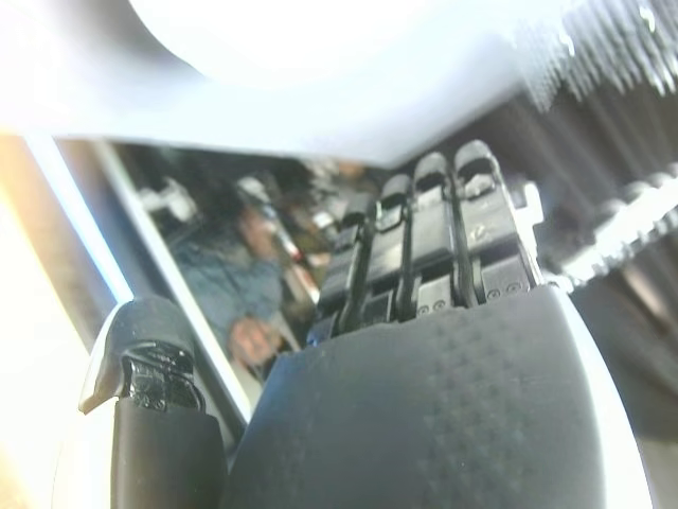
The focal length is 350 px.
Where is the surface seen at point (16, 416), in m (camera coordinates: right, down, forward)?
(-0.365, 0.154, 0.356)

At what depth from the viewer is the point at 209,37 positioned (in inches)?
7.72

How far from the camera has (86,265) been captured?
44.6 cm

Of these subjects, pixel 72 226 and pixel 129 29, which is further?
pixel 72 226

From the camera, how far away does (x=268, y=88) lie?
0.311 meters

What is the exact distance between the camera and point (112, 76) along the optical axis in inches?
8.37

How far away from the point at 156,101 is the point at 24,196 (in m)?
0.323

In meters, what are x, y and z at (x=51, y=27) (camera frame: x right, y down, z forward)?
(-0.152, -0.119, 0.164)

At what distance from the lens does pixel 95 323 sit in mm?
428

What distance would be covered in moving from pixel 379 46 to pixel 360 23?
0.055 metres

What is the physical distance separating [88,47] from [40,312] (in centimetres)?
35.3

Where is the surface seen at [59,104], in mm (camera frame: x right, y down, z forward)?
(-186, -102, 210)

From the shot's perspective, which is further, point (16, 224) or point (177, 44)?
point (16, 224)

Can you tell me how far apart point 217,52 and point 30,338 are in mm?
394

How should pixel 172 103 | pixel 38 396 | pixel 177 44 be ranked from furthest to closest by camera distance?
pixel 38 396 → pixel 172 103 → pixel 177 44

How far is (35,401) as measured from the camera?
1.207ft

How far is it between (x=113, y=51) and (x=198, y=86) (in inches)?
2.76

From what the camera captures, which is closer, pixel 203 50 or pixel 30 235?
pixel 203 50

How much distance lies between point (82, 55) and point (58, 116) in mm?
53

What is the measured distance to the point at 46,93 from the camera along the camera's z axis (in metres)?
0.197

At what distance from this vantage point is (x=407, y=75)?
428 millimetres

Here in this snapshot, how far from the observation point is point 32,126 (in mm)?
213

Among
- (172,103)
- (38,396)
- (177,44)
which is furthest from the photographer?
(38,396)
